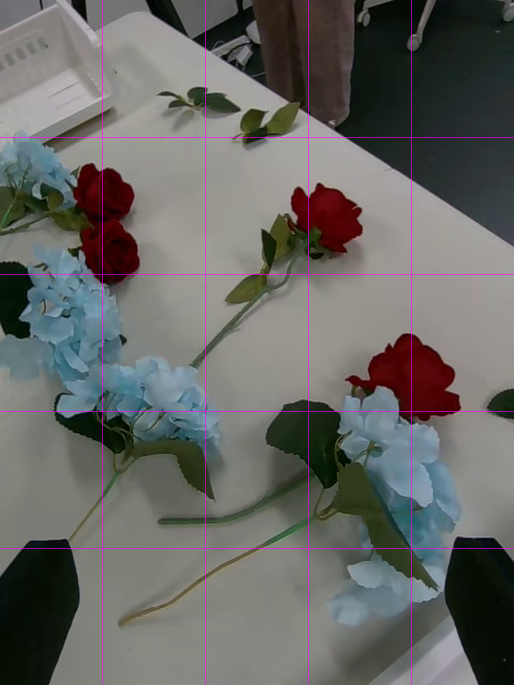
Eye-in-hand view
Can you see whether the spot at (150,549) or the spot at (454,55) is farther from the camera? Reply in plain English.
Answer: I'd go with the spot at (454,55).
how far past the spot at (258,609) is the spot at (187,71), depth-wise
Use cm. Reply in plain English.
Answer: Depth difference is 48.0 centimetres.
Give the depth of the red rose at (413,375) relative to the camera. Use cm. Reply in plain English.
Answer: It's about 35.6 centimetres away.
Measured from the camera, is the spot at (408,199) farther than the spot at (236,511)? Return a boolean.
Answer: True
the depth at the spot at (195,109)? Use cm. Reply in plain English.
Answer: 75.6 centimetres, roughly.
